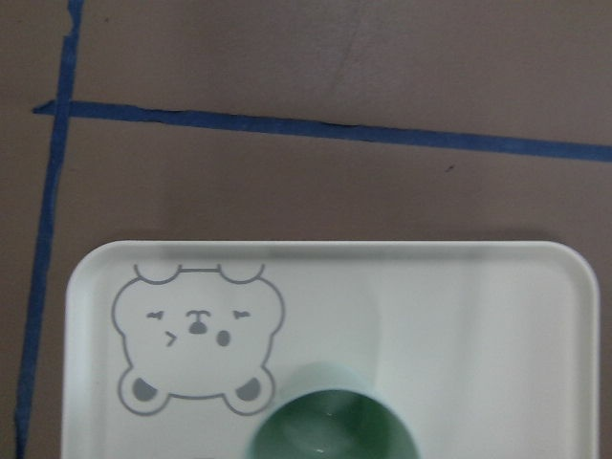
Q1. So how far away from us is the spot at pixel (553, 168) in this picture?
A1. 27.4 centimetres.

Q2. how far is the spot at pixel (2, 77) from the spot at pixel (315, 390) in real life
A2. 27.2 centimetres.

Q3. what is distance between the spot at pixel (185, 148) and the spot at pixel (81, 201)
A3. 7.0 centimetres.

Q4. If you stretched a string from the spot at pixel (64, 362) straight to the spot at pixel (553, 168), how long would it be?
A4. 32.0 centimetres.

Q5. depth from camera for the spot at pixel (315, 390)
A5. 26.5 centimetres.

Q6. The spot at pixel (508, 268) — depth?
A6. 26.9 centimetres.

